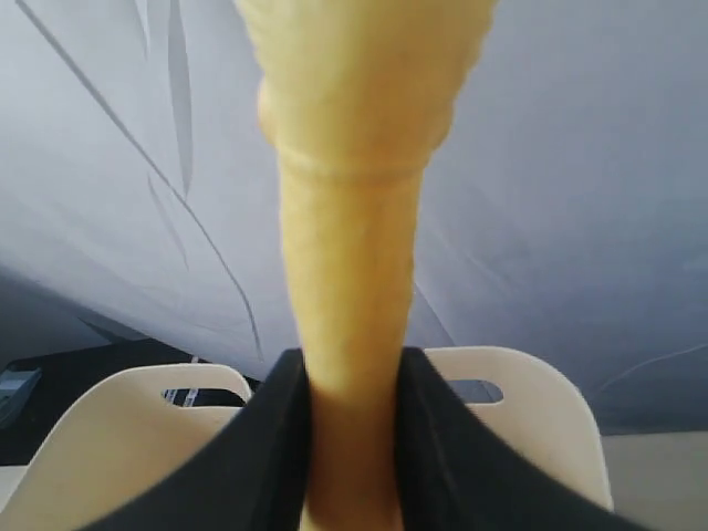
point column 268, row 322 z-depth - 0.598 m
range to point column 208, row 424 - 0.438 m
depth at point column 610, row 403 - 0.569 m
3D distance between point column 208, row 424 and point column 678, row 117 - 0.394 m
point column 496, row 337 depth value - 0.527 m
true distance point column 617, row 38 to point column 268, row 322 - 0.430 m
